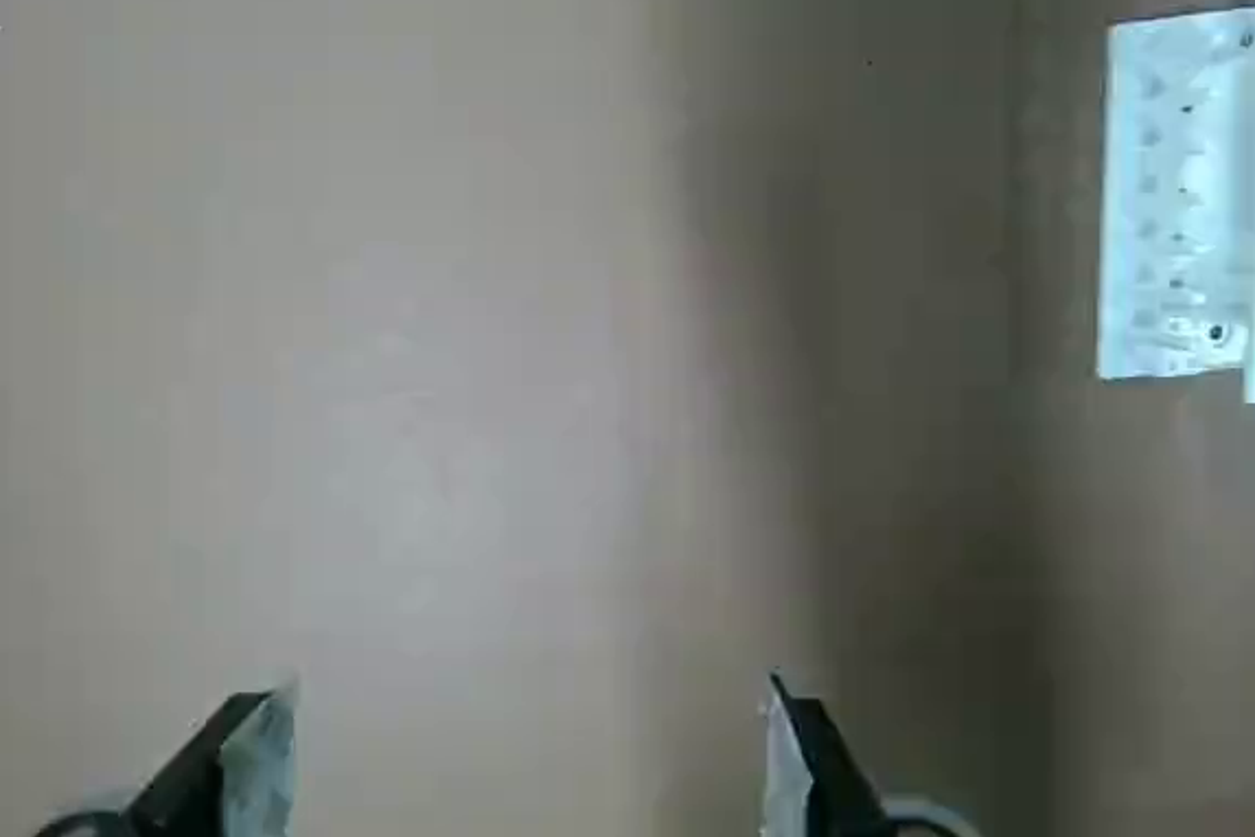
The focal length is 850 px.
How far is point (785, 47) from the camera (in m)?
0.526
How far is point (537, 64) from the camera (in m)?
0.531
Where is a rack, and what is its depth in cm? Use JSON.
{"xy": [1183, 193], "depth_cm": 52.5}
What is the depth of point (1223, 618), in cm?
60.7
